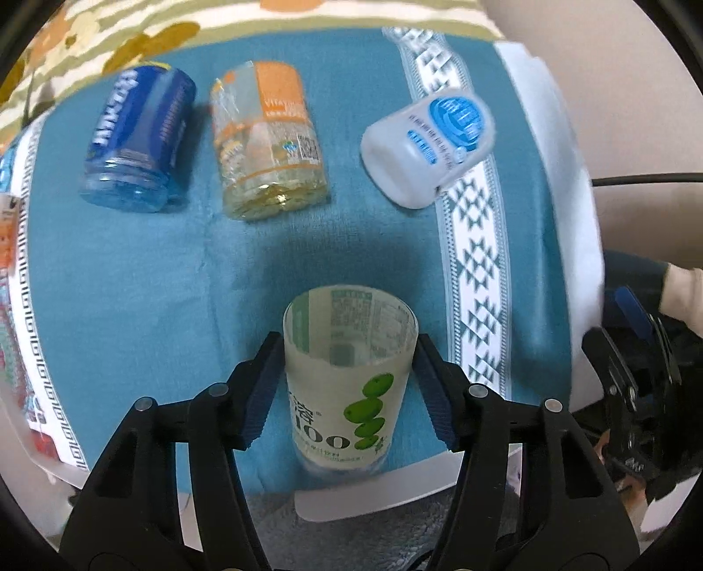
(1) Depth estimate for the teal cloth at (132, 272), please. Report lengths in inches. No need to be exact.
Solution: I'd say 6 in.
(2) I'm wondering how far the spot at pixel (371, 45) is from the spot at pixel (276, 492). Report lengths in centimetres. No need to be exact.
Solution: Close to 40 cm.
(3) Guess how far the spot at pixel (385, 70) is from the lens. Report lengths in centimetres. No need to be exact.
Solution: The spot at pixel (385, 70) sits about 18 cm away.
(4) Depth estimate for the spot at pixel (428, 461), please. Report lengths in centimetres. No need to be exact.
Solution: Close to 20 cm.
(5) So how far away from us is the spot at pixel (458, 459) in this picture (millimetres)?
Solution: Estimated at 195 mm.
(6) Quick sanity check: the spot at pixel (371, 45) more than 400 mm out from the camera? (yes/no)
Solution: no
